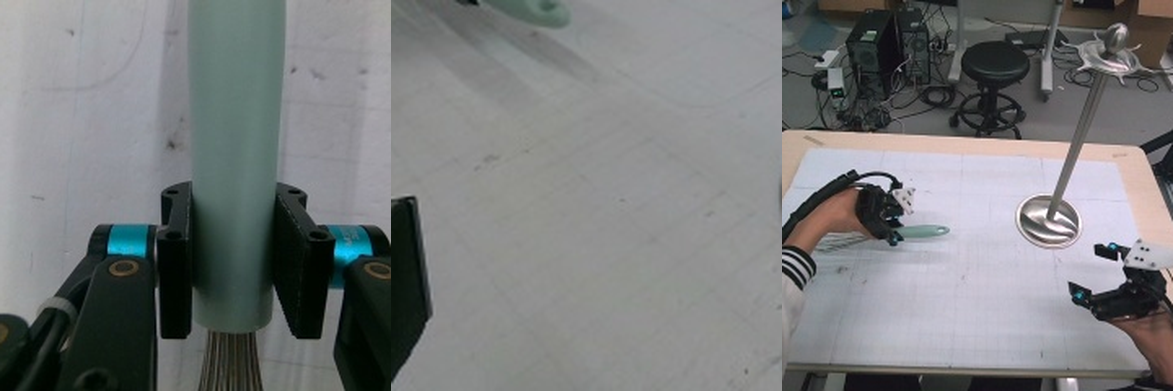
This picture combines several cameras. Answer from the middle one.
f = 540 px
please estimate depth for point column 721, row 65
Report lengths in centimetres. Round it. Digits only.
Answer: 36
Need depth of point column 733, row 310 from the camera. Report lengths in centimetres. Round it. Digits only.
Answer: 22
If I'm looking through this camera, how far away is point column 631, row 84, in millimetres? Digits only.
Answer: 350
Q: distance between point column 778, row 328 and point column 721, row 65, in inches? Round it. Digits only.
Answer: 8
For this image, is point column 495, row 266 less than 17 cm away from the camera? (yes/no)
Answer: no
